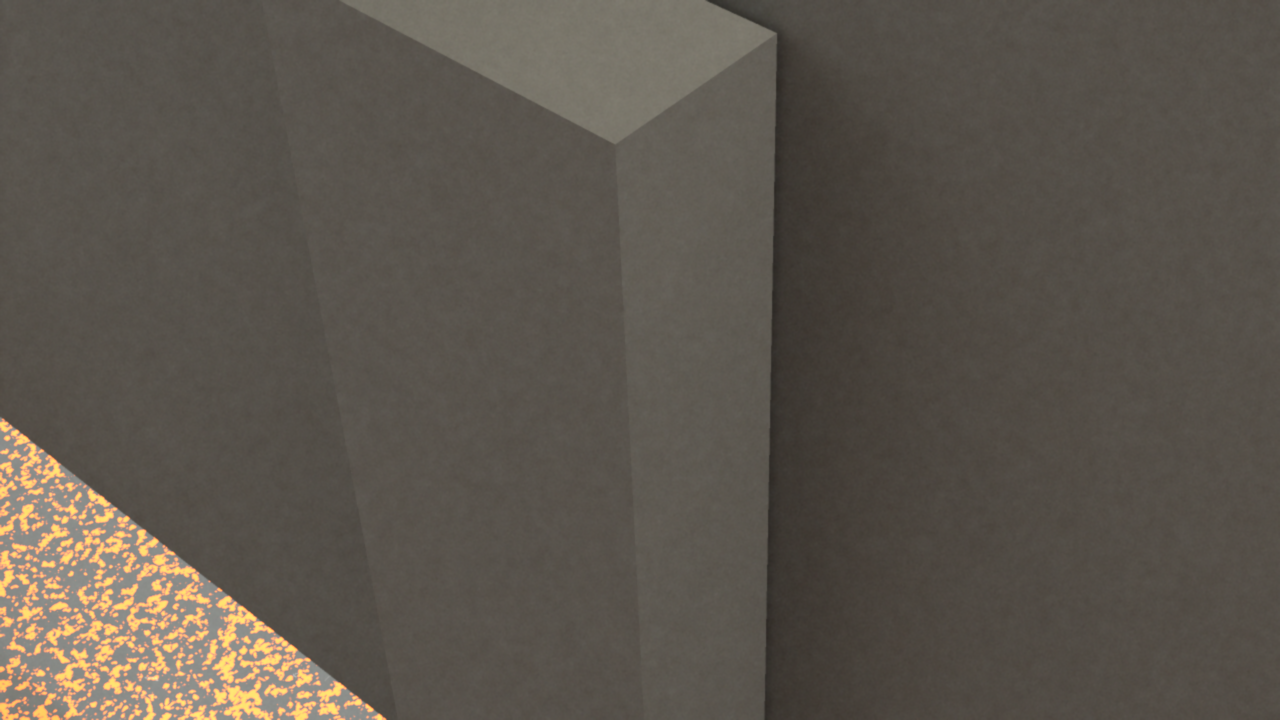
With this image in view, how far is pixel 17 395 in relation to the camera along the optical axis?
1.468 ft

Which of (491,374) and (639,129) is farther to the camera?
(491,374)

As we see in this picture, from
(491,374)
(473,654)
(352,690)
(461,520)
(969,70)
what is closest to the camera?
(969,70)

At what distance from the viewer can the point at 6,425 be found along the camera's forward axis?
570 mm

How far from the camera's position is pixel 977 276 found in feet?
0.682

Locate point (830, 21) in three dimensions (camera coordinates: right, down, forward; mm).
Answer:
(19, -35, 203)

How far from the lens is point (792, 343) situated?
0.776ft

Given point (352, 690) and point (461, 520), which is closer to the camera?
point (461, 520)

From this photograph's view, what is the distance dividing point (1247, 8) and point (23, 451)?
0.458 meters

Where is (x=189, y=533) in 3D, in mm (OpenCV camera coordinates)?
(-95, 37, 418)

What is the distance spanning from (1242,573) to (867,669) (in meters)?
0.070

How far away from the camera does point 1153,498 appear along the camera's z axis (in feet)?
0.681

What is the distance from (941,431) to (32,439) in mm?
290

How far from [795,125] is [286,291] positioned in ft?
0.435

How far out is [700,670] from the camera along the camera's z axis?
26.3 cm

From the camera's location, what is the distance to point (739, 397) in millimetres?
237

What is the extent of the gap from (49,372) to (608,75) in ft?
0.840

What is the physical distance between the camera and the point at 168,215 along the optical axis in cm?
33.9

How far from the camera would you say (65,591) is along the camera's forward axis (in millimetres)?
523

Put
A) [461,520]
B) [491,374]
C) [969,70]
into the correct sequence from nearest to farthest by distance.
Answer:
[969,70] → [491,374] → [461,520]

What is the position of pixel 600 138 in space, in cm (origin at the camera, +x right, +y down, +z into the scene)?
(-0.4, -2.2, 19.5)

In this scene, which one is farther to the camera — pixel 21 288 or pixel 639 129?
pixel 21 288

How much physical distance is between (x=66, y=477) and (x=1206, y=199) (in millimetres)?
431
